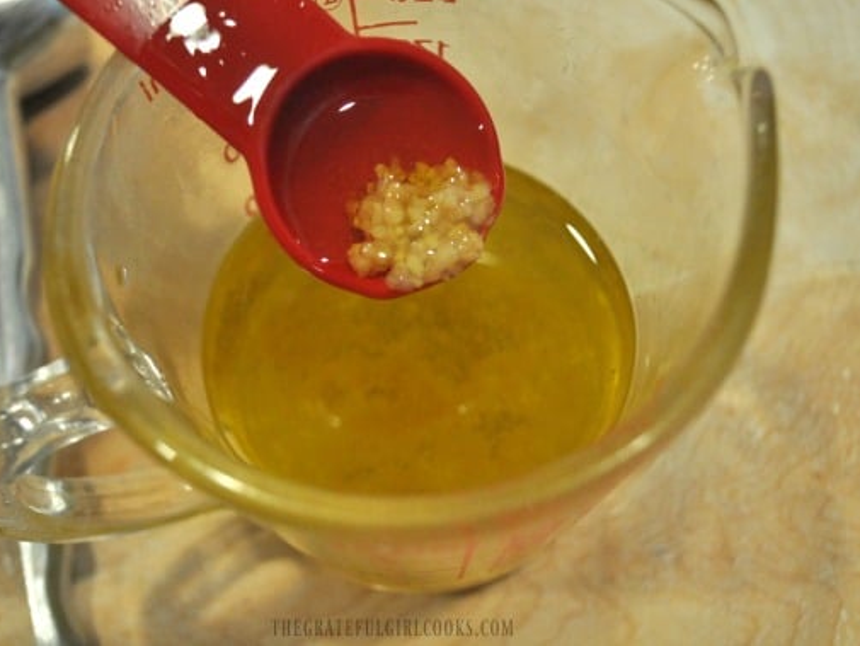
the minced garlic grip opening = 0.7 in
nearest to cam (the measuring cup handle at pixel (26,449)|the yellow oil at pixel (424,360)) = the measuring cup handle
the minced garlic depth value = 9.6 in
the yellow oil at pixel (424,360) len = 2.6 in
